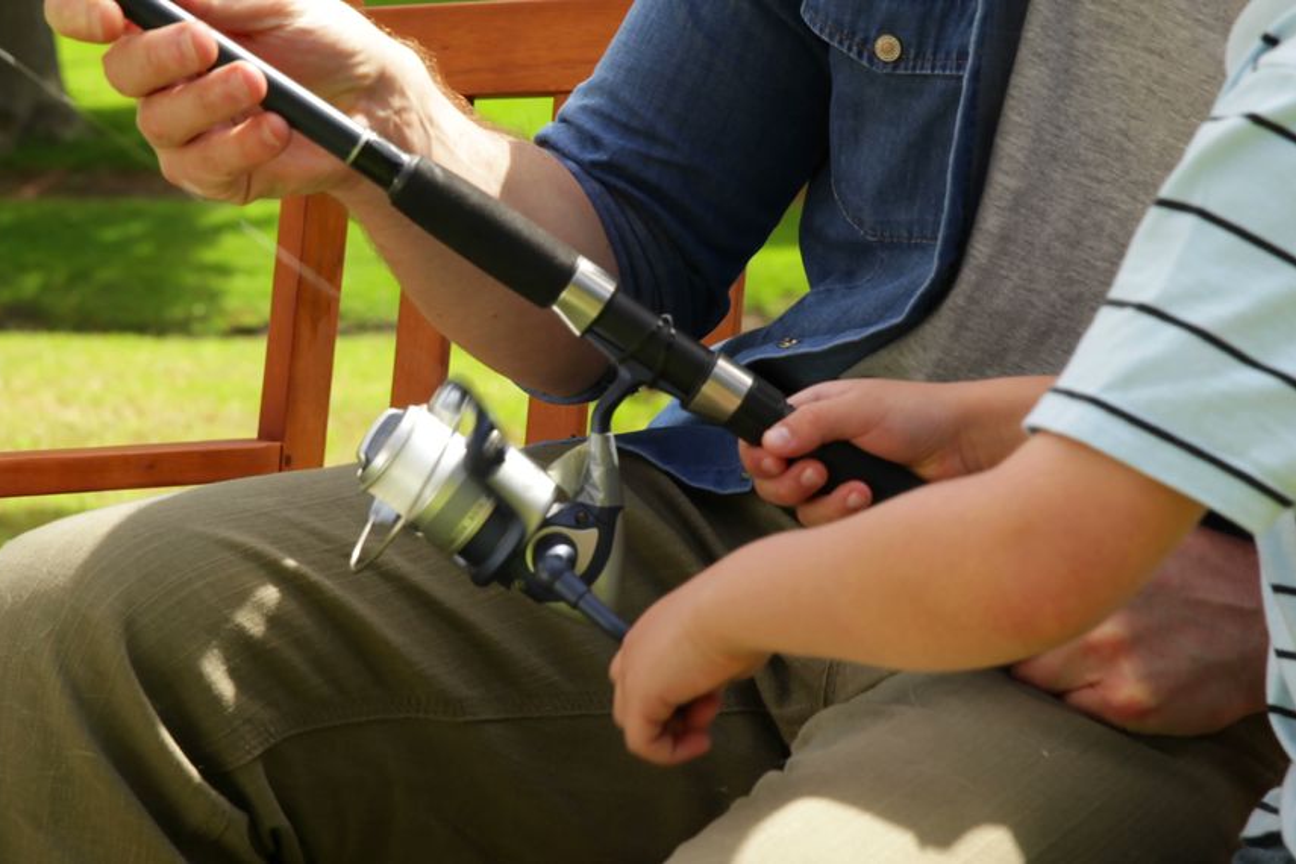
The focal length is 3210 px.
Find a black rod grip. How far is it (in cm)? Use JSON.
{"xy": [828, 453], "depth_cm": 136.9}
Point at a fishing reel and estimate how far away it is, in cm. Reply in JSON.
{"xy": [496, 502], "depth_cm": 132.8}
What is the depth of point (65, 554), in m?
1.395
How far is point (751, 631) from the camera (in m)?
1.157
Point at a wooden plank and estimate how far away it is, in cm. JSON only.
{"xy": [305, 329], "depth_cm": 185.4}
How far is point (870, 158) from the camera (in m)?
1.520
